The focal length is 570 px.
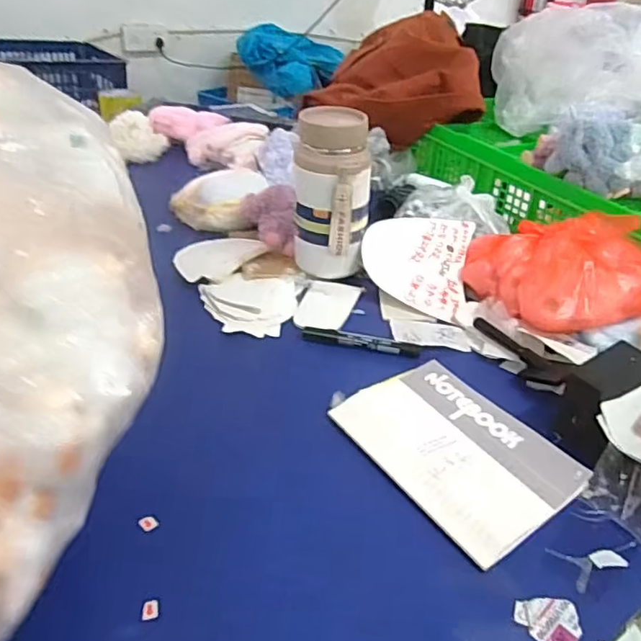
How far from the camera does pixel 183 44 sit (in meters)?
2.230

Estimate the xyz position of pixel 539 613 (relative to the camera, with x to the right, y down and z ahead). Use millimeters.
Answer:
(155, 208, 395)

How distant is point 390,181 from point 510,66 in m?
0.339

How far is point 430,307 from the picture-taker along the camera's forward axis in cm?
69.9

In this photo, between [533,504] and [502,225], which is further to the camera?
[502,225]

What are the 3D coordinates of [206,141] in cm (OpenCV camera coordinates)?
(-20.8, -33.1, 107.5)

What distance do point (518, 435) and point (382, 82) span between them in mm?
816

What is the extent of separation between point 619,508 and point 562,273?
251 millimetres

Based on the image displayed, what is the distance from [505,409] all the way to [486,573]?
19.4 centimetres

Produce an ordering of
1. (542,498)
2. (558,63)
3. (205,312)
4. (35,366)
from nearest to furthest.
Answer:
1. (35,366)
2. (542,498)
3. (205,312)
4. (558,63)

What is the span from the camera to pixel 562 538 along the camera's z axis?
44.0 centimetres

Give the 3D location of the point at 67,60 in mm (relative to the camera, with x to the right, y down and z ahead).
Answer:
(-818, -847, 1935)

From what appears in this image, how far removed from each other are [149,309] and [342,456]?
204 mm

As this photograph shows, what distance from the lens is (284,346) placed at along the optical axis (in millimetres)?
640

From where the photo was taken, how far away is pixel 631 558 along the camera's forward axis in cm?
42.8

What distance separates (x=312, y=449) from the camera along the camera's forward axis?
0.511 m

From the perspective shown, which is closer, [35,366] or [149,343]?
[35,366]

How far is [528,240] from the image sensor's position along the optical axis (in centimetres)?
68.9

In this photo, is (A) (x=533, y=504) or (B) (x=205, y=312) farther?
(B) (x=205, y=312)

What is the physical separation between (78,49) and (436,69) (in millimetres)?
1438

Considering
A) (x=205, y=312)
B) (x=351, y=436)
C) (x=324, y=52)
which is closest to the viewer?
(x=351, y=436)

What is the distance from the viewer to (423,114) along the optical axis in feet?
3.354

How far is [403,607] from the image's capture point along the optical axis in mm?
398
